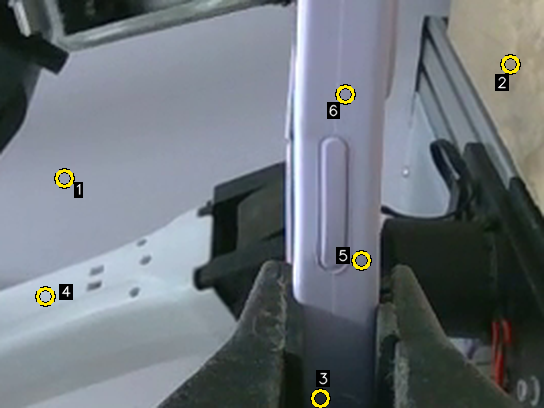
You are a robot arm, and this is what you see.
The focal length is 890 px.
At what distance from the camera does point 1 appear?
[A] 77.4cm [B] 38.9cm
A
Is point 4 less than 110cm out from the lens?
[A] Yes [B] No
A
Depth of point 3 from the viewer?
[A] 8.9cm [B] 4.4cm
A
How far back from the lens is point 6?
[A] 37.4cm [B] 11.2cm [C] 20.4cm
B
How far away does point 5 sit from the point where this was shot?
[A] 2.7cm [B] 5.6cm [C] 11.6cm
C
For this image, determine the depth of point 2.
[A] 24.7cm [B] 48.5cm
B
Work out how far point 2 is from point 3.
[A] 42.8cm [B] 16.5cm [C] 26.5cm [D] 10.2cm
A
